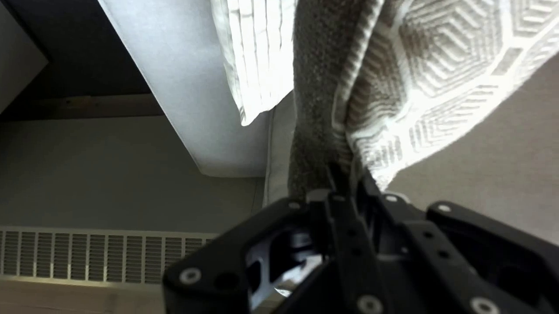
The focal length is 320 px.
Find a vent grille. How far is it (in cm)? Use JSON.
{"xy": [72, 256], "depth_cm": 85.7}
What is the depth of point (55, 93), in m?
1.353
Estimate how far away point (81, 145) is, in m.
1.086
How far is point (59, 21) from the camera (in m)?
1.051
